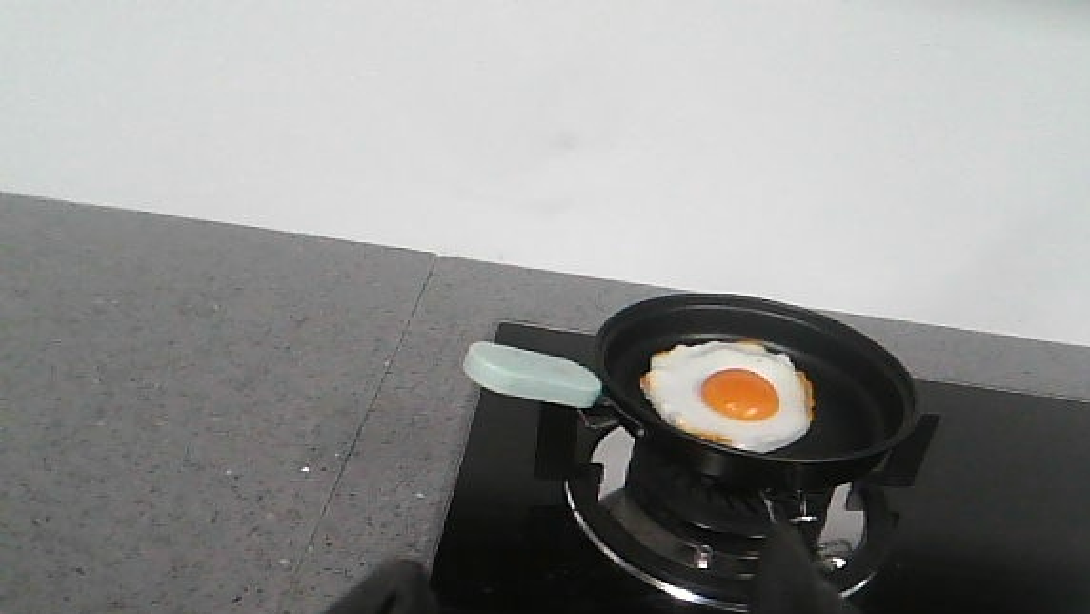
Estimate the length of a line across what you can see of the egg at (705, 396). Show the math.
Physical size ≈ 8.8 cm
Opposite edges: (646, 396), (812, 396)
Size in pixels = 812 - 646 = 166 px
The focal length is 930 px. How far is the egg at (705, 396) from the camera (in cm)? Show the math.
Depth = focal length * physical size / size in pixels = 930 * 8.8 / 166 = 49.3 cm
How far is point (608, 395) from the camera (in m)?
0.44
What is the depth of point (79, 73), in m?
0.66
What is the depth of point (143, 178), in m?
0.71
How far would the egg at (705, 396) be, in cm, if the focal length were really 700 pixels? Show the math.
Depth = focal length * physical size / size in pixels = 700 * 8.8 / 166 = 37.1 cm
